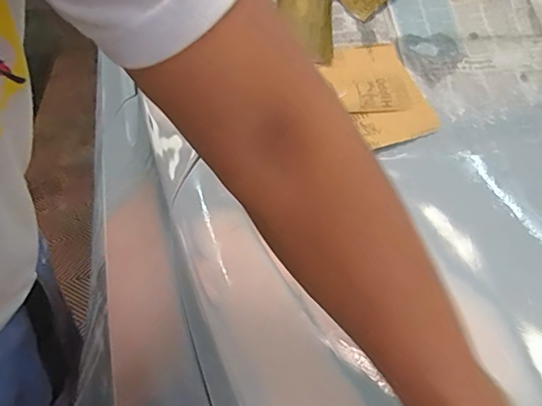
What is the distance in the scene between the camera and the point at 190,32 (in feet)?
0.718

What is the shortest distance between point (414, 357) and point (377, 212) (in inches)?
3.50

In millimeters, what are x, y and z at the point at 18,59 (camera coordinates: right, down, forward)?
(-143, -82, 279)

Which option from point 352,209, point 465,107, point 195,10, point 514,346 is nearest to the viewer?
point 195,10

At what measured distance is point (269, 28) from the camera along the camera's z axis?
0.774 ft

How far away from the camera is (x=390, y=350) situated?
0.908ft

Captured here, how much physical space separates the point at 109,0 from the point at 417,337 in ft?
0.767

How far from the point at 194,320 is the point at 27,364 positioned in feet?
1.021

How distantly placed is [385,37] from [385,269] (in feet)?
1.730

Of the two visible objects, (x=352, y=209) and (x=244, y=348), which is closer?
(x=352, y=209)

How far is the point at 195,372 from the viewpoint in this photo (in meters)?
0.434

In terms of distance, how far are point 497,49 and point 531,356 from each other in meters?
0.492

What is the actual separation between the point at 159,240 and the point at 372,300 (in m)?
0.318

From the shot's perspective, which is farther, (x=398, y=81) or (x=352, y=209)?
(x=398, y=81)

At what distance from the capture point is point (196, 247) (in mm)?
482

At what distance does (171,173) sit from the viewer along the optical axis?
0.548 m

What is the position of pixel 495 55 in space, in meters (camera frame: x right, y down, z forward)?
(0.342, -0.224, 0.687)

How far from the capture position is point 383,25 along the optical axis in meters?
0.698

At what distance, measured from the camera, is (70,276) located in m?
0.893

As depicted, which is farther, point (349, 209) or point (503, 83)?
point (503, 83)

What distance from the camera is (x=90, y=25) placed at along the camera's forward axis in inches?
8.88

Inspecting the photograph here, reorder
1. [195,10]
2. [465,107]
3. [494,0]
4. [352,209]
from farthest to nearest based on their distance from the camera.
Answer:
[494,0], [465,107], [352,209], [195,10]

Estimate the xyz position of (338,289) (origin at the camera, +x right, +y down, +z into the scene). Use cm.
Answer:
(4.1, 5.1, 27.8)
